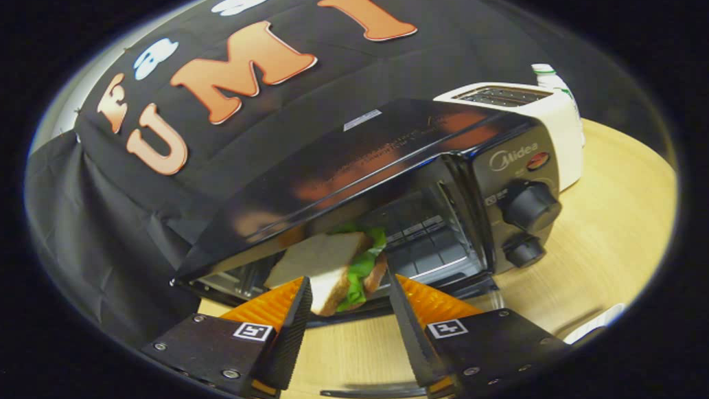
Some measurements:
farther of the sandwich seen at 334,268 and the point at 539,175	The sandwich seen at 334,268.
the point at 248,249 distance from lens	144 millimetres.
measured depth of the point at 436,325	78 millimetres.
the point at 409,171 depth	107 millimetres.
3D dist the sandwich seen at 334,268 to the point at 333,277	12 millimetres.
